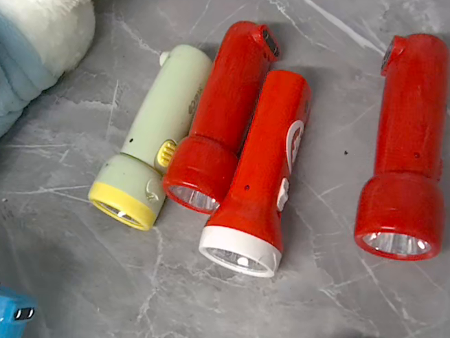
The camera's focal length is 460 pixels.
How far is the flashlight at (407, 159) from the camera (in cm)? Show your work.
Real span ≈ 12.1 cm
Endpoints: (395, 259), (423, 34)
Span in the image = √((423 − 395)² + (259 − 34)²) = 227 px
Distance from the camera = focal length × real span ÷ span in the image = 460 × 12.1 ÷ 227 = 24.5 cm
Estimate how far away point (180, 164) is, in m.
0.28
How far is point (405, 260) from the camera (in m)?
0.26
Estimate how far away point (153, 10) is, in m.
0.39
